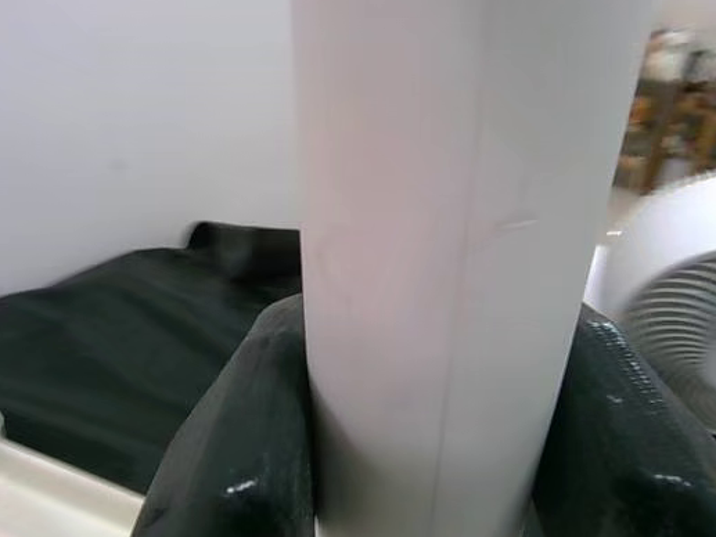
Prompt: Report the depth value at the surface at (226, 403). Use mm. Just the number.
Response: 60

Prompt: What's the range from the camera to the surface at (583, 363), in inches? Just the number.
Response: 2.6

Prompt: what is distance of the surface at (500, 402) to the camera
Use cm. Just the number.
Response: 6.1

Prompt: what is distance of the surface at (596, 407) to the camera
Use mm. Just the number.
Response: 60

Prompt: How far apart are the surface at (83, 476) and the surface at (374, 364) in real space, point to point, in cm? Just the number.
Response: 38.3

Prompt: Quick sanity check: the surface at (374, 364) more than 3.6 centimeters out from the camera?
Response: Yes

